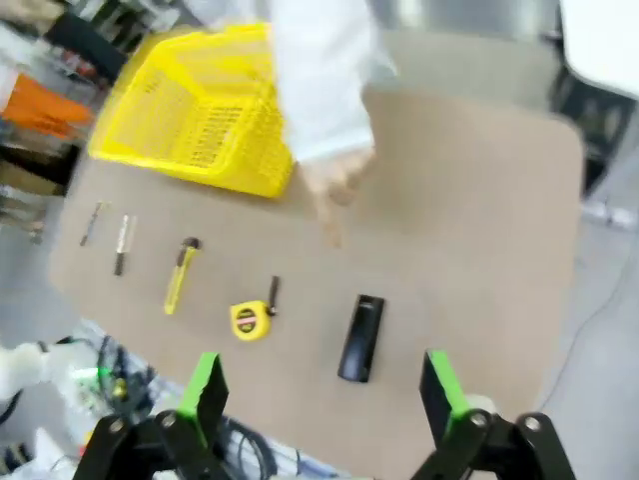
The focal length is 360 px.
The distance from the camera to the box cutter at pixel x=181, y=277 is 63 centimeters.
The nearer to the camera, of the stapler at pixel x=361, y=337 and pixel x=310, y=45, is pixel x=310, y=45.
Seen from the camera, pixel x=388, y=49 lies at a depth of 170 centimeters.
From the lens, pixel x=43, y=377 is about 69 centimeters away.
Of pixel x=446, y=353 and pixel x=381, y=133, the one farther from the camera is pixel x=381, y=133.
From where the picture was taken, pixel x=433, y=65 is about 158 centimeters away.
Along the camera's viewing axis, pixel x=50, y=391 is 205 centimeters out.
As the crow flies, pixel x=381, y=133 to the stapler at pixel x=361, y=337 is 32 centimeters.
